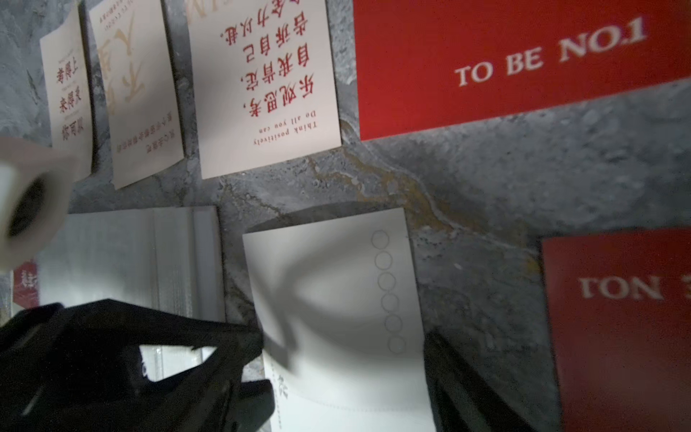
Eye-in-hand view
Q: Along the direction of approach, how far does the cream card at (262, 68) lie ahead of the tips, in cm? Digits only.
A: 7.6
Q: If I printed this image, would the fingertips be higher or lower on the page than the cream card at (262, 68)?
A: lower
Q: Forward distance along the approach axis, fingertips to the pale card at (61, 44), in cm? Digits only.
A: 19.2
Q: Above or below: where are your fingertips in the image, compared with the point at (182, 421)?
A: above
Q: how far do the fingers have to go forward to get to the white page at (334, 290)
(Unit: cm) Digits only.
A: 2.2
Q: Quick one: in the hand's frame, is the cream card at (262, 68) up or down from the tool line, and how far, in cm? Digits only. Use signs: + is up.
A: +9.4
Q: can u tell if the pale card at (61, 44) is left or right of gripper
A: left
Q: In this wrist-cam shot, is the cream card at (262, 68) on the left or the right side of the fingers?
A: left
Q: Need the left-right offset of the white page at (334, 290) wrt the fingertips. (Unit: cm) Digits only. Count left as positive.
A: +0.1
